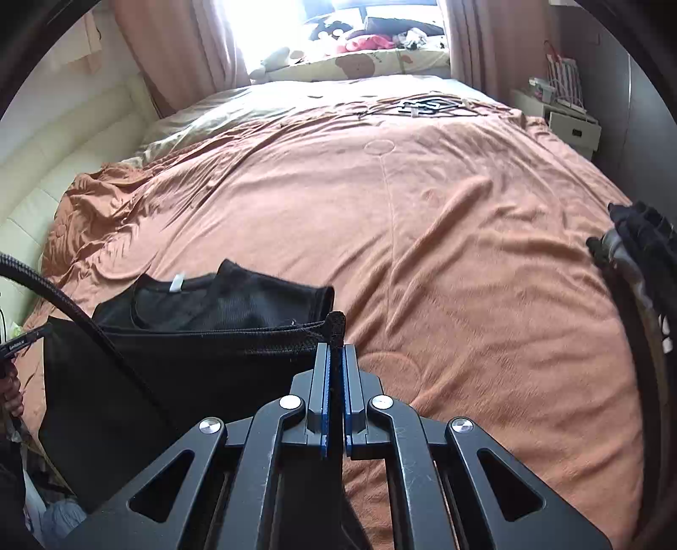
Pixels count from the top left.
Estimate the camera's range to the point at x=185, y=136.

~712 millimeters

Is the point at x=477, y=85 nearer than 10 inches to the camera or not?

No

